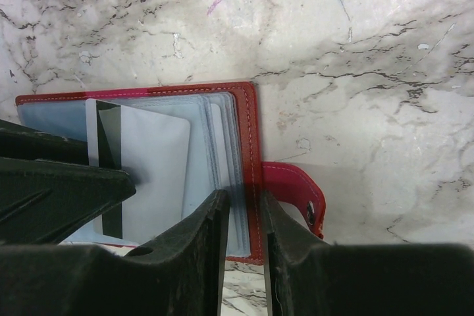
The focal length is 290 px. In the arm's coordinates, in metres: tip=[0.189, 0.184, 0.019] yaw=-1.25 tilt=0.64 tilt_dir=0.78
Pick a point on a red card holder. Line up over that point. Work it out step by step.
Red card holder: at (281, 178)
Spot straight below the gripper: (245, 193)
Error right in the image ≈ 0.019 m
Error up in the image ≈ 0.010 m
Image right, in the arm's axes = (cos(yaw), sin(yaw)) = (cos(-1.25), sin(-1.25)) = (0.315, -0.949)
Image up, in the arm's axes = (-sin(yaw), cos(yaw)) = (0.949, 0.315)
Move = error right × image right + error up × image up = 0.019 × (0.315, -0.949) + 0.010 × (0.949, 0.315) = (0.015, -0.015) m
New position = tip + move = (0.189, 0.184) + (0.015, -0.015) = (0.204, 0.169) m
Length of the move = √(0.015² + (-0.015)²) = 0.021 m
Lined up before the move (within 0.02 m)? 0.021 ≥ 0.02, so no
